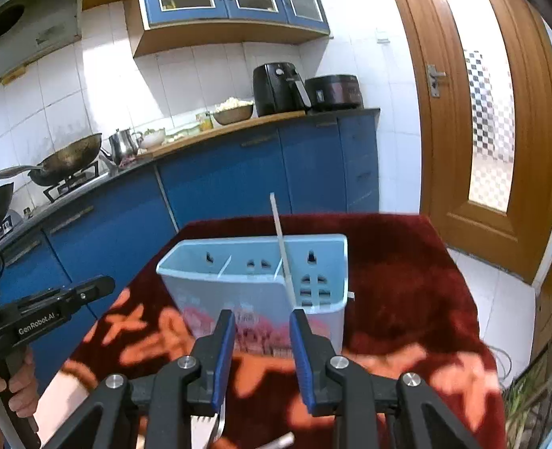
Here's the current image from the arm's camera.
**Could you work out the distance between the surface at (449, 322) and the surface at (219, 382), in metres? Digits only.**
0.28

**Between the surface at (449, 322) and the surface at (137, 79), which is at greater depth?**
surface at (137, 79)

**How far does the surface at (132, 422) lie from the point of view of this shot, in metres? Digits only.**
0.05

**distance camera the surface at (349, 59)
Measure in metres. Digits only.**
1.21

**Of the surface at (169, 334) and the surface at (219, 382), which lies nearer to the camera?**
surface at (219, 382)

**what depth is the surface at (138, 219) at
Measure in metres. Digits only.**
0.63

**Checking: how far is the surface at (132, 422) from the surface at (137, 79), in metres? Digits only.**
1.29

